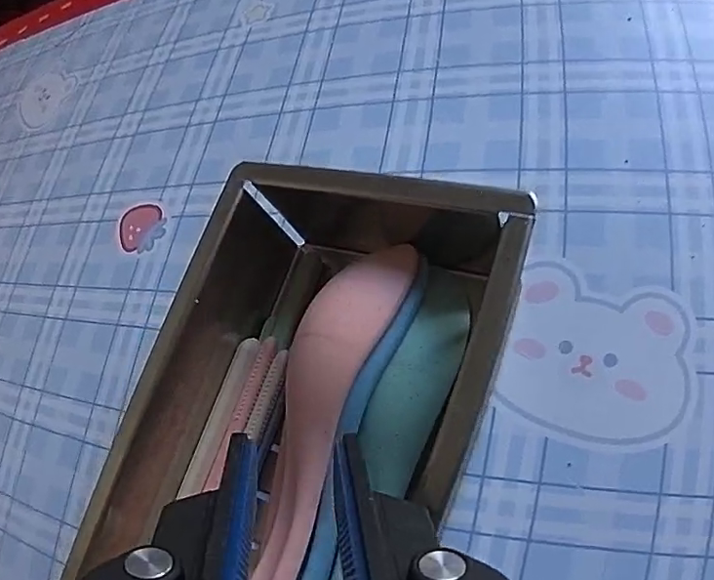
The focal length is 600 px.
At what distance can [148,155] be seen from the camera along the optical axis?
10.70 inches

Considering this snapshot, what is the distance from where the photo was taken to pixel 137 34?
0.328m

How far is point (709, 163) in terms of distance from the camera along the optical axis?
0.562ft

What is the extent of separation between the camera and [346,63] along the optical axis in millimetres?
247

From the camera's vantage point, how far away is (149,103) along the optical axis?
0.954ft

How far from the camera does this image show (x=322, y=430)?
6.27 inches

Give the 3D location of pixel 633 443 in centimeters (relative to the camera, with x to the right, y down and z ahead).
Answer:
(7.7, 4.1, 14.9)

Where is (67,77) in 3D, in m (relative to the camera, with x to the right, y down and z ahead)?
(-0.185, -0.140, 0.342)

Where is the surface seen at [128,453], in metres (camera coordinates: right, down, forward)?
(-0.065, 0.047, 0.158)

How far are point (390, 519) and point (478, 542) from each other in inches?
2.91

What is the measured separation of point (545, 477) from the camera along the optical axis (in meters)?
0.155

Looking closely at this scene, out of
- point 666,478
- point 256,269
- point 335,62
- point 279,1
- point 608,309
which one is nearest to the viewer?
point 666,478

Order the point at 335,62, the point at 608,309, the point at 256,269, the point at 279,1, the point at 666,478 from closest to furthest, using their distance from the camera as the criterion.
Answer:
the point at 666,478
the point at 608,309
the point at 256,269
the point at 335,62
the point at 279,1

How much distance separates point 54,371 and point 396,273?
163 millimetres

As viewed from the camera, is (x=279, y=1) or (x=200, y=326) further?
(x=279, y=1)

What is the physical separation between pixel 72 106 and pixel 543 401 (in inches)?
12.15

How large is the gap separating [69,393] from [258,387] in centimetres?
10.0

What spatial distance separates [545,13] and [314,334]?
0.536 ft

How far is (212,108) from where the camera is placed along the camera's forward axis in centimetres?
26.8

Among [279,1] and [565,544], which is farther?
[279,1]

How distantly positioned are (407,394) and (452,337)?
2.1 cm

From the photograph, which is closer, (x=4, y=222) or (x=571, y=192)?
(x=571, y=192)

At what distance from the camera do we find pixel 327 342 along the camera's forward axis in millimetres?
165
